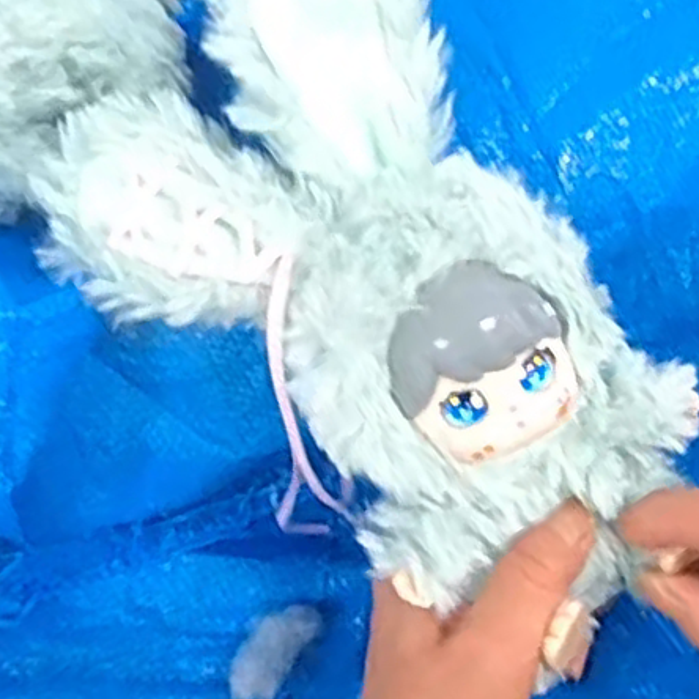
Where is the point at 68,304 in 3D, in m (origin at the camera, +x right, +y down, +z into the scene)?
(-0.084, -0.014, 0.291)

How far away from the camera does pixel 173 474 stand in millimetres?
367

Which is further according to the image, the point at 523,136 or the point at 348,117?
the point at 523,136

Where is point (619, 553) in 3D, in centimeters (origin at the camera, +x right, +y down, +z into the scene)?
(8.4, 6.3, 29.1)

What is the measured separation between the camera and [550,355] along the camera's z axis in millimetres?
268

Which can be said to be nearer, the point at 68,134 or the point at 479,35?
the point at 68,134

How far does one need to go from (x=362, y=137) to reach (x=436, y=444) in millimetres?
93

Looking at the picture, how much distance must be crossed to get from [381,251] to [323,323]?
0.026m

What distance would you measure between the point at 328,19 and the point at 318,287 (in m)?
0.079

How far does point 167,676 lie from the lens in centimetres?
36.6

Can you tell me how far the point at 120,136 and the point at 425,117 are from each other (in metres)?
0.090

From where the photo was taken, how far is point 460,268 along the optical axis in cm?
26.1

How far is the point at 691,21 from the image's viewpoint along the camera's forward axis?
1.079 ft

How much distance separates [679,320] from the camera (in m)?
0.401

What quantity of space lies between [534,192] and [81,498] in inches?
7.96

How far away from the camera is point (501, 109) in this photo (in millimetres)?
325

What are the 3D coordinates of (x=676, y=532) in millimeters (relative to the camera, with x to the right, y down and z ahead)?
(95, 53, 271)

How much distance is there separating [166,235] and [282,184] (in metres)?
0.039

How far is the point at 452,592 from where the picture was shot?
10.93 inches

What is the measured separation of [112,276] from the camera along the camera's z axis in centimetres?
29.4
